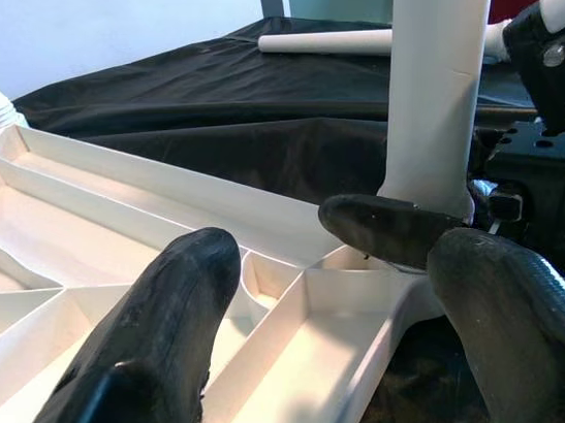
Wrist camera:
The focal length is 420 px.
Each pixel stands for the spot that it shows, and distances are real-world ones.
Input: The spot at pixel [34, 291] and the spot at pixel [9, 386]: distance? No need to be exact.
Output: 4 centimeters
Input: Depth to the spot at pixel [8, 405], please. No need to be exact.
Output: 18 centimeters
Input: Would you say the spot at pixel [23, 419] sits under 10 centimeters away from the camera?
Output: no
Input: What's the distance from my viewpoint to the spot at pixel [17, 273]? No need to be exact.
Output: 25 centimeters
